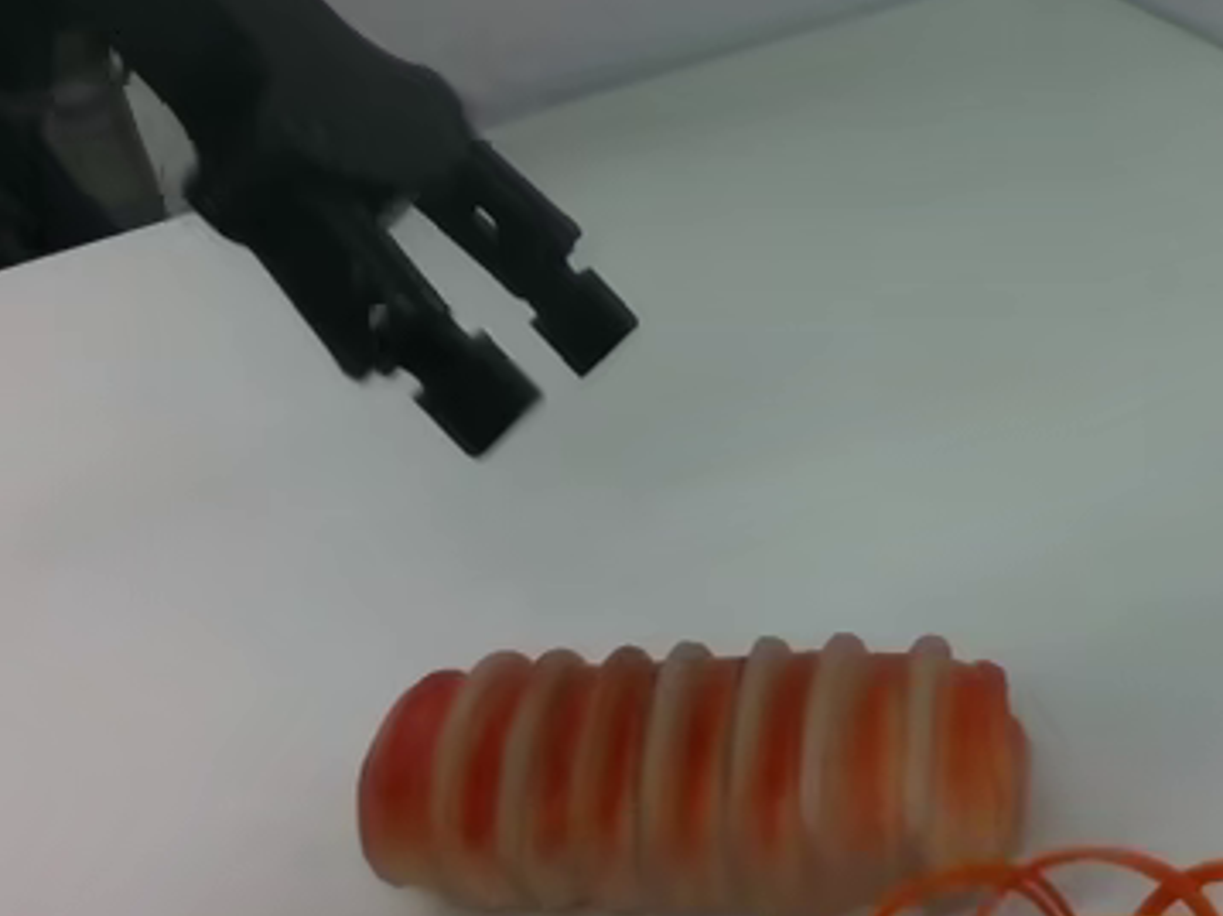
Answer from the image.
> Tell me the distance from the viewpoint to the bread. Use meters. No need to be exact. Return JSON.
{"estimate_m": 0.43}
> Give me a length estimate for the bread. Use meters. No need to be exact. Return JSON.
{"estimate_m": 0.15}
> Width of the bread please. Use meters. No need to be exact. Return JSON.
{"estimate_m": 0.06}
